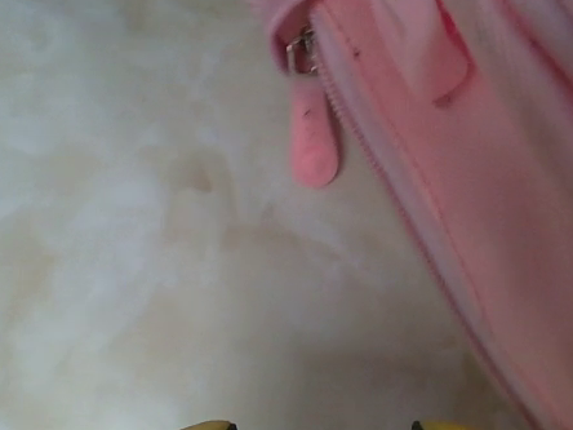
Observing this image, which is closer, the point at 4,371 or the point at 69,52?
the point at 4,371

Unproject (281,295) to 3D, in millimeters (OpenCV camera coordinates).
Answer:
(-1, 22, 141)

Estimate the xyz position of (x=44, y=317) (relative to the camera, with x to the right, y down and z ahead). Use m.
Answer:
(-0.066, 0.028, 0.141)

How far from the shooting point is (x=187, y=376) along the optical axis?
0.136 metres

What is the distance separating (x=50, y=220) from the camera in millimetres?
149

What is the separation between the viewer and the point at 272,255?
0.145 meters

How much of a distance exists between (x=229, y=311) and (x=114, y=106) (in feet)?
0.234

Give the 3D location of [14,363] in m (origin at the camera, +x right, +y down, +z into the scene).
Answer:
(-0.073, 0.040, 0.138)

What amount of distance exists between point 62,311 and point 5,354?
0.72 inches

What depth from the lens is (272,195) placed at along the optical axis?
5.89 inches

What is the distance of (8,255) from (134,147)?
1.82 inches

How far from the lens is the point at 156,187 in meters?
0.151

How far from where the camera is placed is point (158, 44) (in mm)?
164

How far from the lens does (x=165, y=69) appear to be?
0.162 meters

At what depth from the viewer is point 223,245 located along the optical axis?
14.6cm

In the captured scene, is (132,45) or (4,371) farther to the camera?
(132,45)

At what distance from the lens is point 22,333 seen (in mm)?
140

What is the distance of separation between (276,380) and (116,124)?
89 mm

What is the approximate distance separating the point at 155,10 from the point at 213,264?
0.084 metres

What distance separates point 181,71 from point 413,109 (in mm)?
82
